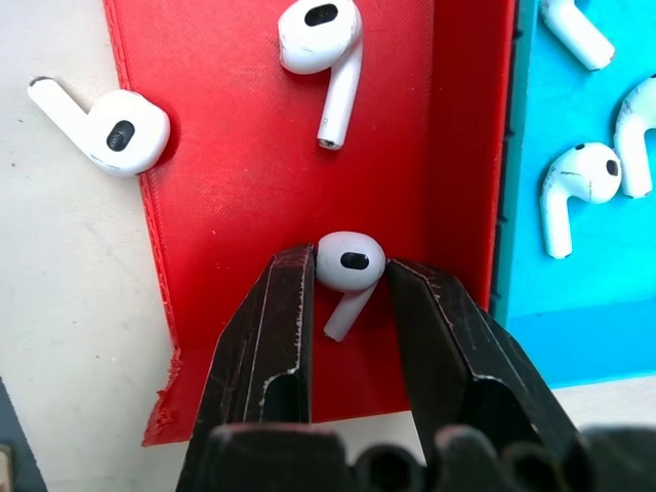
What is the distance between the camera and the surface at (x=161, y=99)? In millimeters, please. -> 89 mm
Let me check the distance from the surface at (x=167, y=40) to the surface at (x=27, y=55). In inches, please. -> 1.2 in
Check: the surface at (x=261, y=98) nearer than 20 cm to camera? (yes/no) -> yes
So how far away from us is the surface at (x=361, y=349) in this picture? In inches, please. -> 4.1 in
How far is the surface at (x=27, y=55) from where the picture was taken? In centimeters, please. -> 8.5 cm
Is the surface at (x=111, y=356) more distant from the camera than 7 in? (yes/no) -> no
